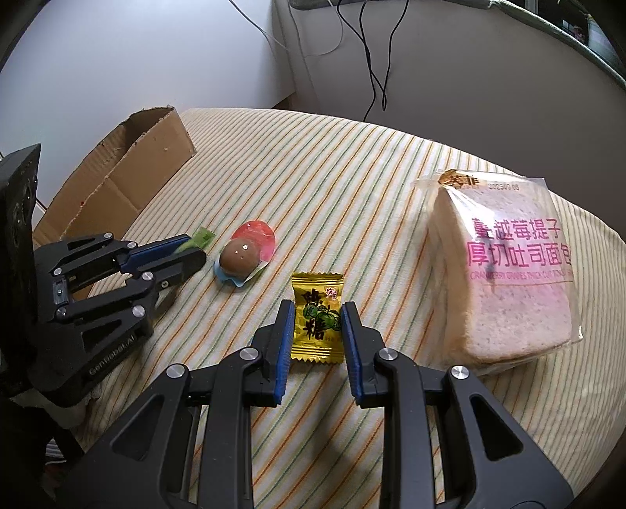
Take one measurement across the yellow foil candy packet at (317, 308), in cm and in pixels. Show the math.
Physical size: about 4.7 cm
Edge pixels: (317, 272), (317, 361)
Size in pixels = 361 - 272 = 89 px
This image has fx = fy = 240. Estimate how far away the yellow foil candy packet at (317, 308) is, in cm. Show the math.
Distance from the camera = focal length * physical size / size in pixels = 240 * 4.7 / 89 = 12.7 cm
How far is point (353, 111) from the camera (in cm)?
52.2
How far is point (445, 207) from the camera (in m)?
0.122
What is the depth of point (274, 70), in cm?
47.0
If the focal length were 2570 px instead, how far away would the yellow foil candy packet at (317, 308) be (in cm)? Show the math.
Distance from the camera = focal length * physical size / size in pixels = 2570 * 4.7 / 89 = 135.7 cm
